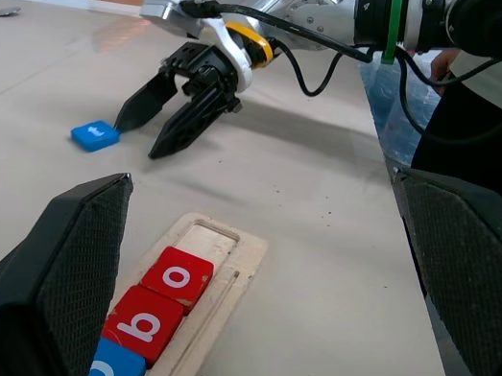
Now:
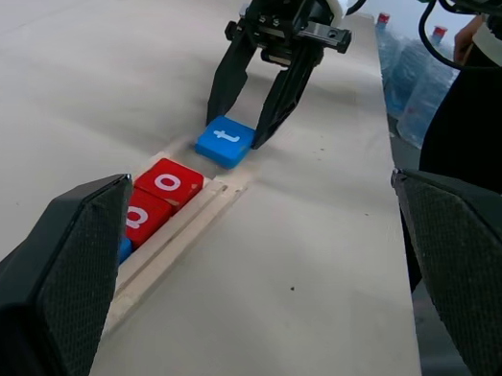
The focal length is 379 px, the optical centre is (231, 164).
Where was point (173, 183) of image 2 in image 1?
[182, 278]
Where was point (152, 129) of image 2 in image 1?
[150, 208]
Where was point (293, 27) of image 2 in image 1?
moved
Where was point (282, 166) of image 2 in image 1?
[291, 237]
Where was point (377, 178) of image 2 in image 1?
[388, 238]
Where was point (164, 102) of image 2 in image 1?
[159, 172]
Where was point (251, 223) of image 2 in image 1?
[269, 313]
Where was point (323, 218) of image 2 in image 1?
[343, 297]
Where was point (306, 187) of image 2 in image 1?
[319, 260]
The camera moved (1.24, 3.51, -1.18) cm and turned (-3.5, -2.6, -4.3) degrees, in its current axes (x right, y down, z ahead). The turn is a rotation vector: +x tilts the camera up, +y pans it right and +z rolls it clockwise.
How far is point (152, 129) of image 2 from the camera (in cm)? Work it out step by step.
Same point in image 1: (150, 208)
Lens distortion: small
Without the rotation = (150, 208) rotated by (3.5, 2.6, 4.3) degrees = (166, 179)
Disparity in y = 179 - 129 = 50 px
Pixels from centre = 179 - 164 = 15 px
Depth = (focal length * move down - pixels from centre * move ahead) / disparity = (379 * 3.51 - 15 * (-1.18)) / 50 = (1330.29 - (-17.7)) / 50 = 1347.99 / 50 = 27.0 cm
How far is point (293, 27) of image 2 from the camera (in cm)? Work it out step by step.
Same point in image 1: it moved, so can't triangulate
Estimated depth: about 23.3 cm
